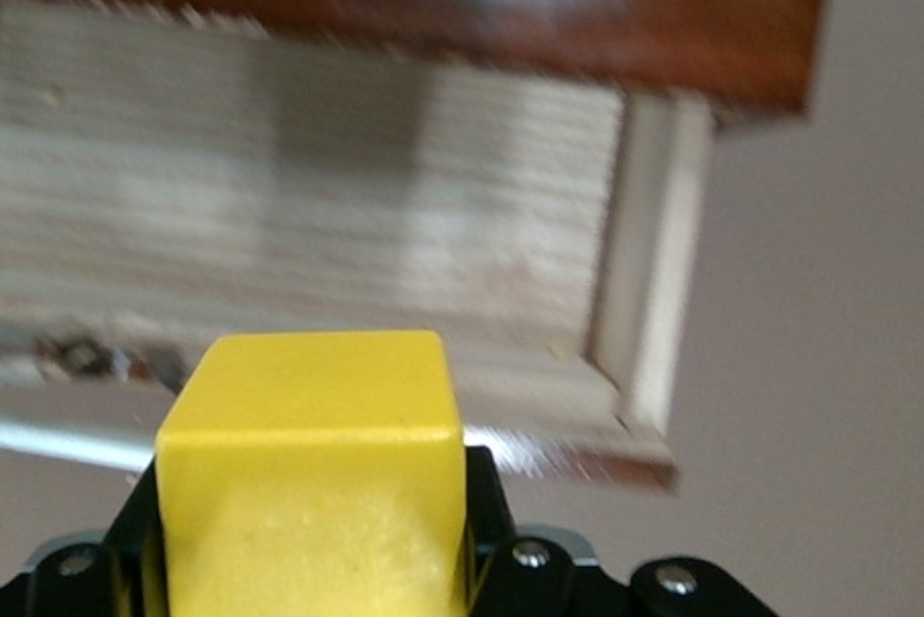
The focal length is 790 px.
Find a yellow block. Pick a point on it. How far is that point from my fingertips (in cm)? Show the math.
Where the fingertips would meet: at (323, 483), depth ≈ 16.4 cm
Yellow block: at (310, 446), depth ≈ 12.3 cm
Forward = object depth - fingertip depth = 12.3 - 16.4 = -4.1 cm
Right of the fingertips ≈ 0.1 cm
Down from the fingertips ≈ -2.0 cm
Distance = sqrt(forward^2 + right^2 + down^2) = sqrt((-4.1)^2 + 0.1^2 + (-2.0)^2) = 4.6 cm
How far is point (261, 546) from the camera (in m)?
0.126
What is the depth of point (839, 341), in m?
0.344
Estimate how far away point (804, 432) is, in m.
0.347
